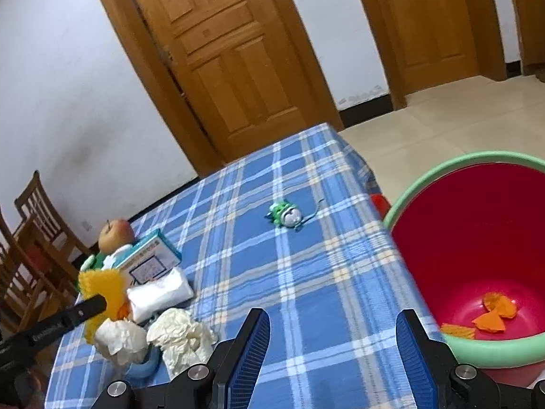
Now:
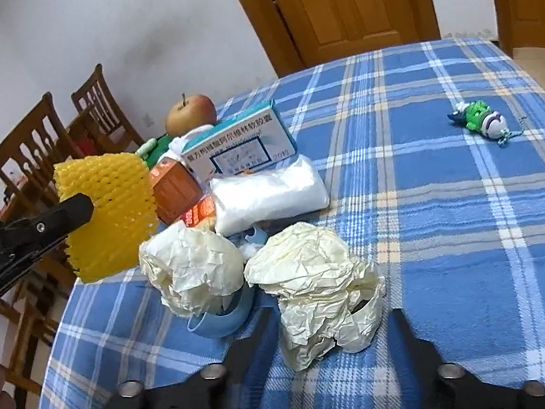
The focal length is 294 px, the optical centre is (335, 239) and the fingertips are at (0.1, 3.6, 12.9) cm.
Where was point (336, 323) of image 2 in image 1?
[186, 356]
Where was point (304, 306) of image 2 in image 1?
[169, 349]
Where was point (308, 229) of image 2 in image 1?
[171, 311]
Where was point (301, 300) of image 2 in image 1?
[167, 346]
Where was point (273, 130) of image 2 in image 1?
[162, 250]
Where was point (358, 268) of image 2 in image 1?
[191, 327]
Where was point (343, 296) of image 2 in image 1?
[185, 341]
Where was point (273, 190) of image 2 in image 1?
[160, 292]
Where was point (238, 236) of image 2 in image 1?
[145, 321]
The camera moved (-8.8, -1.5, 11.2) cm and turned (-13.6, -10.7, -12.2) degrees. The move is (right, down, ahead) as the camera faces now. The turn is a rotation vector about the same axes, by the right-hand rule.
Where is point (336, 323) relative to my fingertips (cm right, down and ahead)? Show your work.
In image 1: (186, 356)
Lens distortion: too large to triangulate
Depth by eye ≈ 11.5 cm
Right of the camera = (x - centre x) × depth / focal length = (336 - 335) × 11.5 / 294 = 0.0 cm
Down from the camera = (y - centre y) × depth / focal length = (323 - 239) × 11.5 / 294 = 3.3 cm
From the fingertips = (right, down, depth) - fingertips = (0.0, 3.3, 11.5) - (0.1, 3.6, 12.9) = (-0.1, -0.3, -1.4) cm
Between the fingers? yes
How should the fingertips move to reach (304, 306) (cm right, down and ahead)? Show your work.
In image 1: (169, 349)
Lens distortion: too large to triangulate
Depth by eye ≈ 11.3 cm
Right of the camera = (x - centre x) × depth / focal length = (304 - 335) × 11.3 / 294 = -1.2 cm
Down from the camera = (y - centre y) × depth / focal length = (306 - 239) × 11.3 / 294 = 2.6 cm
From the fingertips = (right, down, depth) - fingertips = (-1.2, 2.6, 11.3) - (0.1, 3.6, 12.9) = (-1.3, -1.0, -1.6) cm
Between the fingers? maybe
